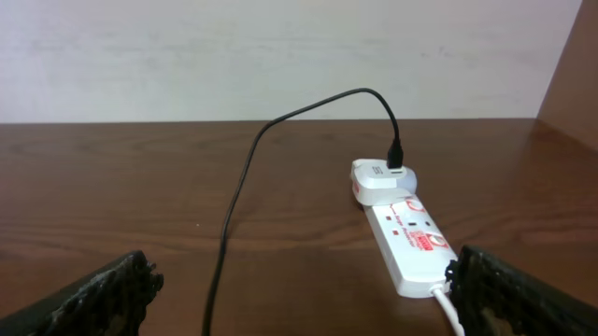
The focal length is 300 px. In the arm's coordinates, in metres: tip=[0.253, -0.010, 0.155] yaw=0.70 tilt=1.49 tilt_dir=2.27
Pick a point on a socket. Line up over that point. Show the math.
Socket: at (406, 237)
Spot straight below the gripper: below the image
Error right in the image ~ 0.109 m
Error up in the image ~ 0.165 m
Image right, in the arm's axes = (cos(yaw), sin(yaw)) = (cos(0.70), sin(0.70)) = (0.765, 0.644)
Image up, in the arm's axes = (-sin(yaw), cos(yaw)) = (-0.644, 0.765)
Move = error right * image right + error up * image up = 0.109 * (0.765, 0.644) + 0.165 * (-0.644, 0.765) = (-0.023, 0.196) m
New position = tip + move = (0.253, -0.010) + (-0.023, 0.196) = (0.230, 0.186) m
Length of the move = sqrt((-0.023)**2 + 0.196**2) = 0.197 m
Lined up before moving (within 0.02 m)? 0.197 >= 0.02, so no
